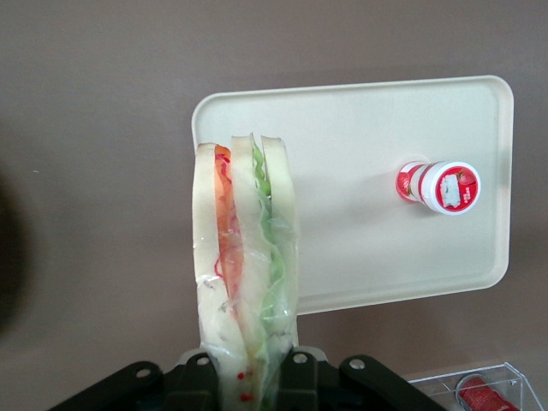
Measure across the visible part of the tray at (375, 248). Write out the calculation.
Real size ≈ 26.7 cm
Edges: (350, 85), (365, 304)
Size in the image = sqrt((365 - 350)^2 + (304 - 85)^2) = 220 px
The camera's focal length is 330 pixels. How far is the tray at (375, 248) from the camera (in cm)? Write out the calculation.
Distance = focal length * real size / size in the image = 330 * 26.7 / 220 = 40.0 cm
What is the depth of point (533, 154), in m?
0.42
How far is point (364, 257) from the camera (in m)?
0.41
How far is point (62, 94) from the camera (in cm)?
34.6
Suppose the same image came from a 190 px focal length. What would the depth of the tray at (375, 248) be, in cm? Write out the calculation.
Distance = focal length * real size / size in the image = 190 * 26.7 / 220 = 23.1 cm
